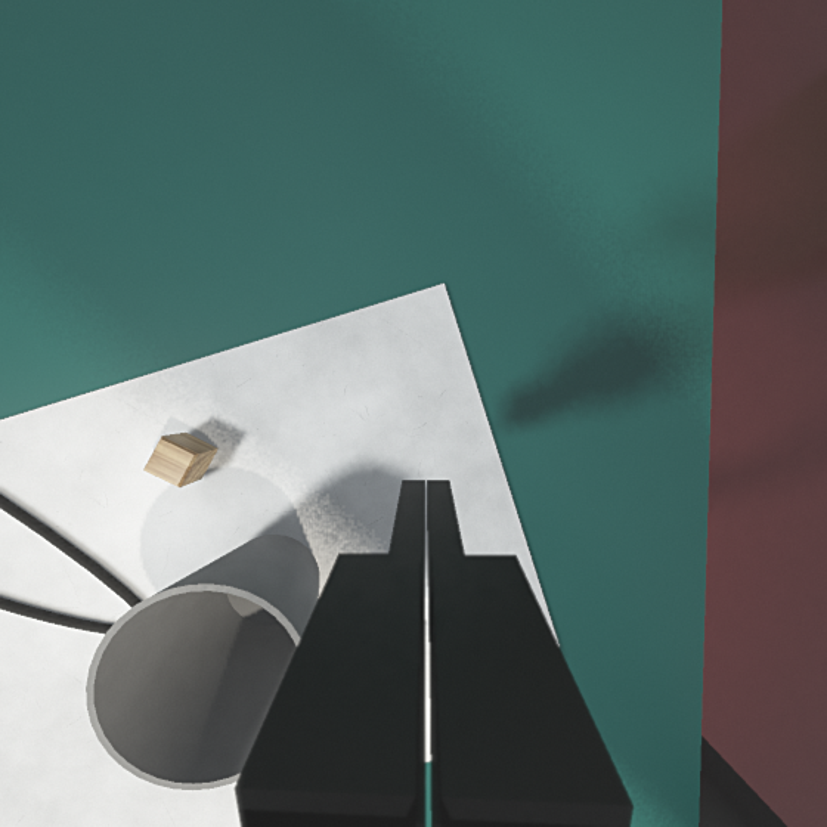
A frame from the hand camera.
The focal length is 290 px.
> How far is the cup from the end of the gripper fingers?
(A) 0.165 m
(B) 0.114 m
A
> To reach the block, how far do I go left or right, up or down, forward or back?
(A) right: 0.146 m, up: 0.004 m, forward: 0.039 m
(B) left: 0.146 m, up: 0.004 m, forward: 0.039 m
B
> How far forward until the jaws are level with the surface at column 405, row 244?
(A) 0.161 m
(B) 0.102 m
B
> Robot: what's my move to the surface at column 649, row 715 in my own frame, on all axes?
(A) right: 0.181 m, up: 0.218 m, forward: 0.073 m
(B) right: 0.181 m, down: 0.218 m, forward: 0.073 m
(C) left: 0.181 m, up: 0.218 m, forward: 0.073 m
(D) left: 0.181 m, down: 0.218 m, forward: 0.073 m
B
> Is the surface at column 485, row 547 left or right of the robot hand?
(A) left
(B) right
B
